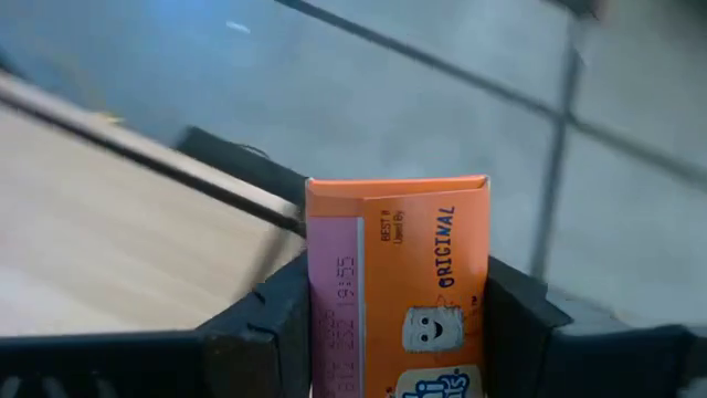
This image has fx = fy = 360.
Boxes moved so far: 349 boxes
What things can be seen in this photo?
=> An orange box with a cartoon face on it, dark gripper jaws, a pale wooden-looking surface, a dark object near its edge and a grey tiled floor.
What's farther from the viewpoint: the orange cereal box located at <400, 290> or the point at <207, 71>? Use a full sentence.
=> Of the pair the orange cereal box located at <400, 290> and the point at <207, 71>, the one farther out is the point at <207, 71>.
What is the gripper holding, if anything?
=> A small orange box
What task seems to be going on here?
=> Picking up or moving a packaged box
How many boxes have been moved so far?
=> So far, 349 boxes have been moved.
